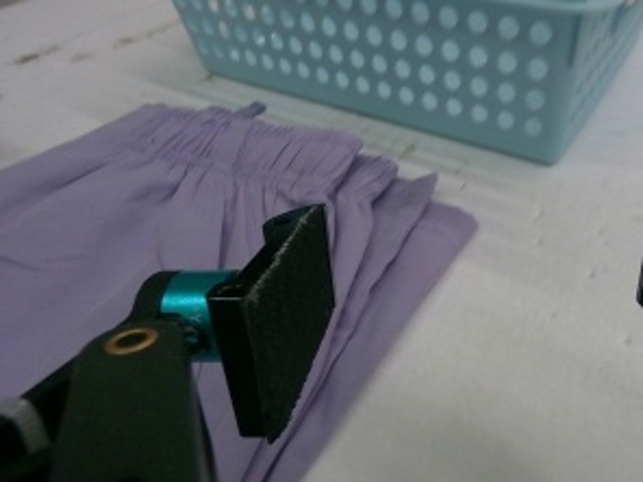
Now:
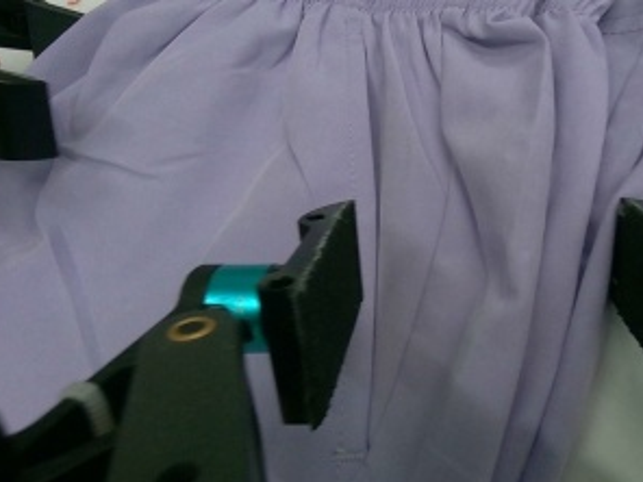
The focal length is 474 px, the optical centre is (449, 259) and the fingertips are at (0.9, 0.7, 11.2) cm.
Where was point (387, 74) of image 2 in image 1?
[236, 219]
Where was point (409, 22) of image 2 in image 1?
[256, 188]
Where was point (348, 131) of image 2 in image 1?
[204, 251]
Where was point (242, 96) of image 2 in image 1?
[128, 221]
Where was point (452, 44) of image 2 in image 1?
[281, 205]
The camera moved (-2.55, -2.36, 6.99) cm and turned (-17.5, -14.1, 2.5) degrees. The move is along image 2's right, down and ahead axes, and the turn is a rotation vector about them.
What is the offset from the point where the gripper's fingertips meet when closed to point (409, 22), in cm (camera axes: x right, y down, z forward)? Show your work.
In image 1: (256, 188)
Lens distortion: small
With the camera's turn undone = (256, 188) rotated by (17.5, 14.1, -2.5) degrees = (365, 45)
Parallax in x = 365 − 409 = -44 px
Pixels from centre = 365 − 449 = -84 px
Depth = (focal length × move right − pixels from centre × move ahead) ÷ parallax = (474 × (-2.55) − (-84) × 6.99) ÷ (-44) = (-1208.7 − (-587.16)) ÷ (-44) = -621.54 ÷ (-44) = 14.1 cm
Right of the camera = (x − centre x) × depth ÷ focal length = (409 − 449) × 14.1 ÷ 474 = -1.2 cm
Down from the camera = (y − centre y) × depth ÷ focal length = (22 − 259) × 14.1 ÷ 474 = -7.0 cm
From the fingertips = (right, down, depth) − fingertips = (-1.2, -7.0, 14.1) − (0.9, 0.7, 11.2) = (-2.1, -7.7, 2.9) cm
Between the fingers? no
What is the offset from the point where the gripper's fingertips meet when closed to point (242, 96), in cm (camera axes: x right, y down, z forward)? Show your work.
In image 1: (128, 221)
Lens distortion: small, but the shift is too small to rely on once the turn is undone
Depth by eye ≈ 14.0 cm
Right of the camera = (x − centre x) × depth ÷ focal length = (242 − 449) × 14.0 ÷ 474 = -6.1 cm
Down from the camera = (y − centre y) × depth ÷ focal length = (96 − 259) × 14.0 ÷ 474 = -4.8 cm
From the fingertips = (right, down, depth) − fingertips = (-6.1, -4.8, 14.0) − (0.9, 0.7, 11.2) = (-7.0, -5.5, 2.8) cm
Between the fingers? no
